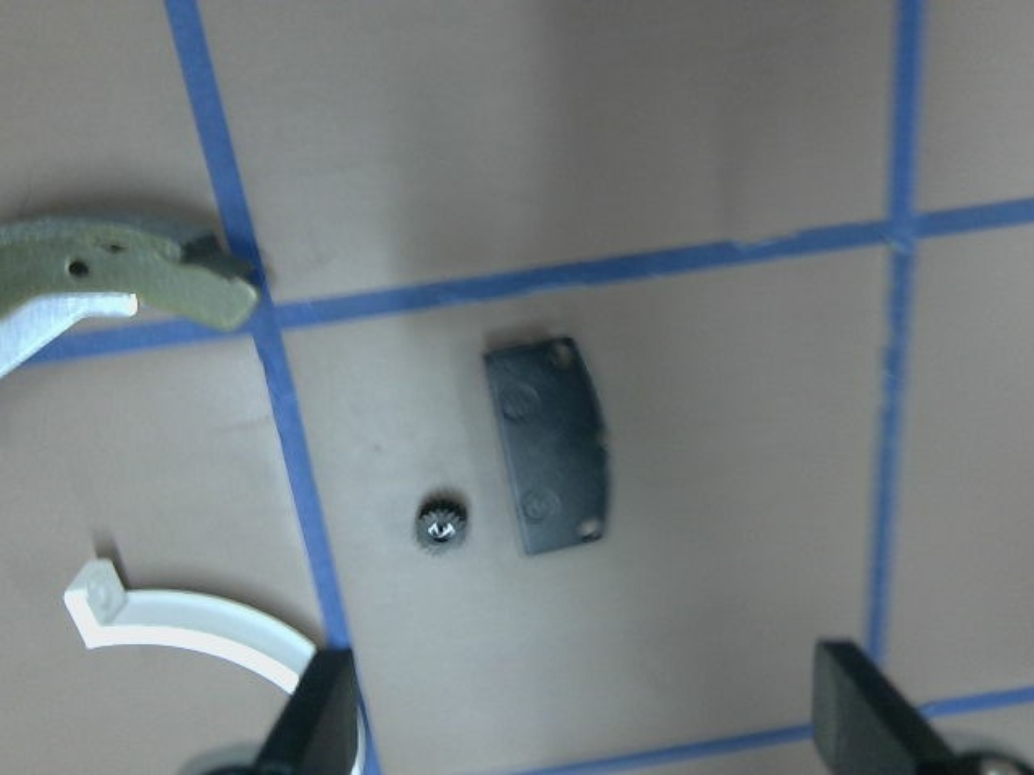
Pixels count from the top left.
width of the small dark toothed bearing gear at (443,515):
20 mm
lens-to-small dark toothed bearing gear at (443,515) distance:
298 mm
